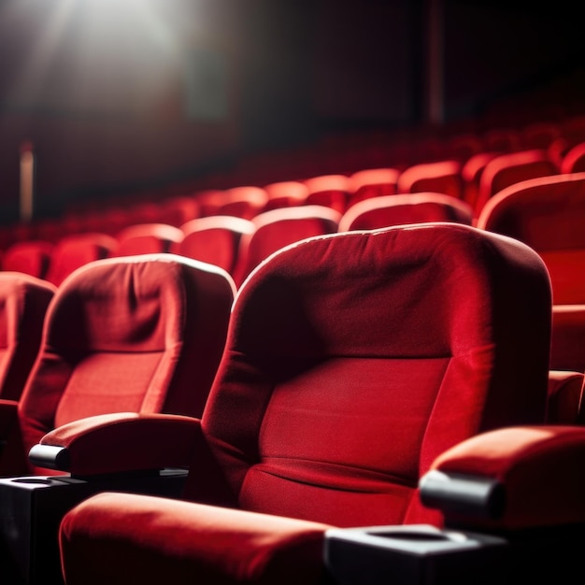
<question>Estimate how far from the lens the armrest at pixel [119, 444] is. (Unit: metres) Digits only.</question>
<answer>2.025</answer>
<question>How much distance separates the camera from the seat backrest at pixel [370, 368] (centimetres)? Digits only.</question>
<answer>193.2</answer>
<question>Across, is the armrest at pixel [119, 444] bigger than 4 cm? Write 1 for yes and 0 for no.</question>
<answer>1</answer>
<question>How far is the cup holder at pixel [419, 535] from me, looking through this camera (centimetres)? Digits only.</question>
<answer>152.8</answer>
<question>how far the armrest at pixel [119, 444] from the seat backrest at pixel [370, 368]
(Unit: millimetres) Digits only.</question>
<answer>401</answer>
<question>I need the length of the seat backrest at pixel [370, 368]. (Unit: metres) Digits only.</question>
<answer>0.598</answer>
